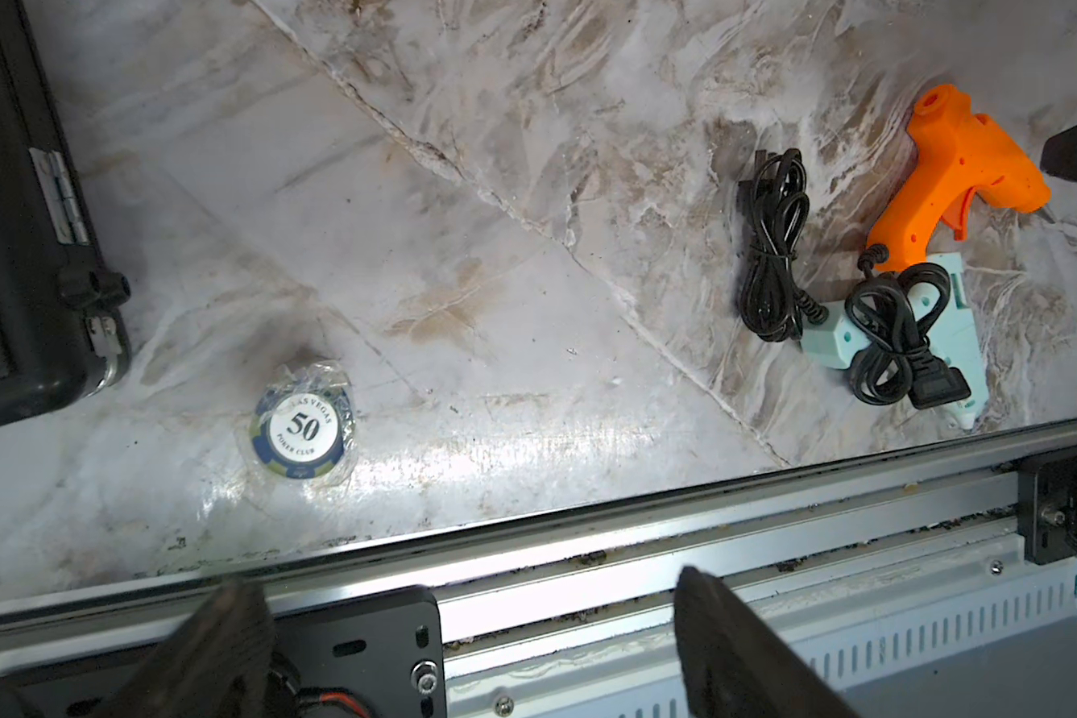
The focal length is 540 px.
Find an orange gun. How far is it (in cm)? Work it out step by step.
Pixel: (973, 161)
Edges: (912, 114), (966, 234)
Size in pixels = sqrt((966 - 912)^2 + (234 - 114)^2) = 132 px
Physical size: about 7.6 cm
Depth = focal length * physical size / size in pixels = 540 * 7.6 / 132 = 31.1 cm
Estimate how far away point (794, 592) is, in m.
0.331
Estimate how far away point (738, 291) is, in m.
0.310
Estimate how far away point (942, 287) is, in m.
0.306
